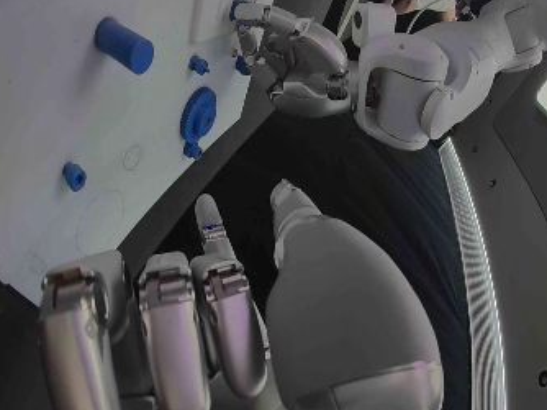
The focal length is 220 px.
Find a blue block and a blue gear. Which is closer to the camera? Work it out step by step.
Blue block: pixel (135, 51), depth ≈ 8.3 cm
Blue gear: pixel (200, 112), depth ≈ 24.2 cm
Compare the depths: 8.3 < 24.2
Closer to the camera: blue block
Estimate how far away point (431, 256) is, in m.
1.209
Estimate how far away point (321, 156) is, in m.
1.160
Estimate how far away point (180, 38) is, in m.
0.161
